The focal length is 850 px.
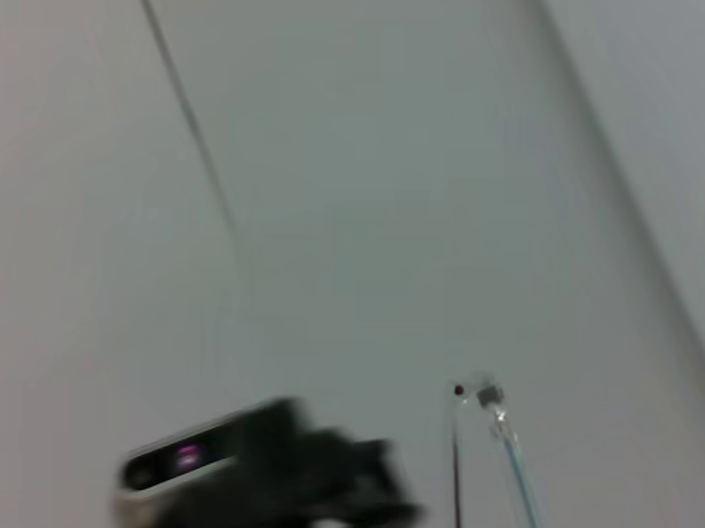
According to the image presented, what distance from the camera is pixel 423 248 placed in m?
0.796

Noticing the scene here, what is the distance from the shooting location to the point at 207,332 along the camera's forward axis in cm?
77.4

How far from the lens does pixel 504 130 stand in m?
0.817

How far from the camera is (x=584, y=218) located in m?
0.810

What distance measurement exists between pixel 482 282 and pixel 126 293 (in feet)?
1.072

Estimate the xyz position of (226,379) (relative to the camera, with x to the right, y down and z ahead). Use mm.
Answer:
(-114, 104, 769)

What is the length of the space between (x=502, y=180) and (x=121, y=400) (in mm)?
404

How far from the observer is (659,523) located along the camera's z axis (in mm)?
775

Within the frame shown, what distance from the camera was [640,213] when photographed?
31.86 inches

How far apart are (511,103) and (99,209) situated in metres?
0.398

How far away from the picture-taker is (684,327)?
801 mm

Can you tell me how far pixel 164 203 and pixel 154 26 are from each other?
0.170m

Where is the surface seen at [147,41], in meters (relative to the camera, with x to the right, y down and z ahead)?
(-0.191, -0.208, 0.807)

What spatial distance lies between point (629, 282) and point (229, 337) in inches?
14.86

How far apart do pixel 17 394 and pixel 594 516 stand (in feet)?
1.723

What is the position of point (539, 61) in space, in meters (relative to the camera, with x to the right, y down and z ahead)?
(0.180, -0.196, 0.828)

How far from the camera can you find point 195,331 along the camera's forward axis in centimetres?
77.3

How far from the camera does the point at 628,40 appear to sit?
0.747 metres
